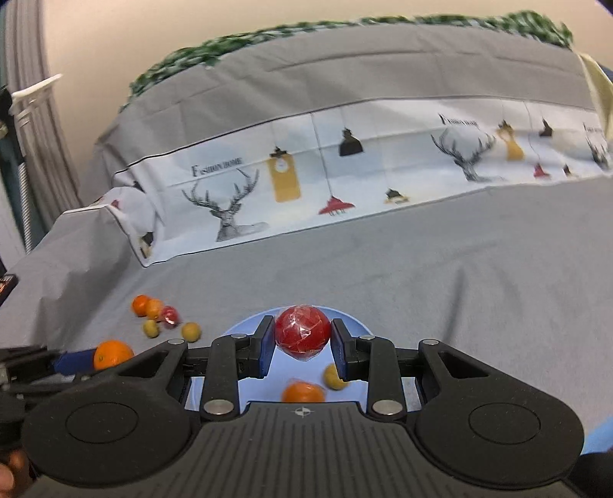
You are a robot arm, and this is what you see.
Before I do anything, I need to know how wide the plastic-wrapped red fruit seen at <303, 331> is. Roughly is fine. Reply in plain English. The real width of the plastic-wrapped red fruit seen at <303, 331> is roughly 0.03 m.
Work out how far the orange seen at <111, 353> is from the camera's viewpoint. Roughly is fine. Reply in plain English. The orange seen at <111, 353> lies at roughly 0.18 m from the camera.
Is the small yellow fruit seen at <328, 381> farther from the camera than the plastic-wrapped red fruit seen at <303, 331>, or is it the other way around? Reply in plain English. Looking at the small yellow fruit seen at <328, 381> and the plastic-wrapped red fruit seen at <303, 331>, the one further back is the small yellow fruit.
